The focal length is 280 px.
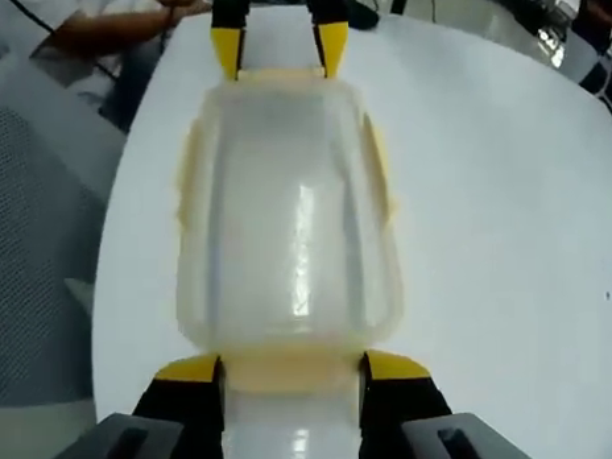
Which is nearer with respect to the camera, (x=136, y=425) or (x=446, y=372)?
(x=136, y=425)

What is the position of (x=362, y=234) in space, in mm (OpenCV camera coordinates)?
(37, 3, 183)

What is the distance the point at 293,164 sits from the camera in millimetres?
199

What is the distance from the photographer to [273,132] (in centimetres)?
21.0

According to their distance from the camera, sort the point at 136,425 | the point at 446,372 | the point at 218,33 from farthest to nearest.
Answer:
1. the point at 446,372
2. the point at 218,33
3. the point at 136,425

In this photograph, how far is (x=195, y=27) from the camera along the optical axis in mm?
319

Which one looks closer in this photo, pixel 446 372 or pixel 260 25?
pixel 446 372

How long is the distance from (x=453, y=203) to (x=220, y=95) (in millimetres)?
234

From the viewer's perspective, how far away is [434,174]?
24.0 centimetres

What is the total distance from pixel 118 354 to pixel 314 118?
0.250 metres

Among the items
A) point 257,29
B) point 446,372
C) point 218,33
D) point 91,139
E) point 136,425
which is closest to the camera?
point 136,425

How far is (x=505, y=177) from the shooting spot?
249 mm

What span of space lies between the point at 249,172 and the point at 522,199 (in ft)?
0.937

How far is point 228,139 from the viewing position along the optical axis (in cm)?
20.6

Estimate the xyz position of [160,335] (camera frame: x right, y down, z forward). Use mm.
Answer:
(-106, 79, 176)

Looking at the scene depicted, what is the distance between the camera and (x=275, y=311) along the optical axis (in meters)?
0.160

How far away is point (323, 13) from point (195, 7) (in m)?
0.568

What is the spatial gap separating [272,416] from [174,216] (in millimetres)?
170

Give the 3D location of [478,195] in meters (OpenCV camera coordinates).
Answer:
(0.169, -0.032, 0.236)

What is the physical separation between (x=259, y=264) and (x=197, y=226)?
2.01 inches

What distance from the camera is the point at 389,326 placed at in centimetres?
18.5

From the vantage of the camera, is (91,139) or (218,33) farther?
(91,139)

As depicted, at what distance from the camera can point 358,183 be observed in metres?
0.196
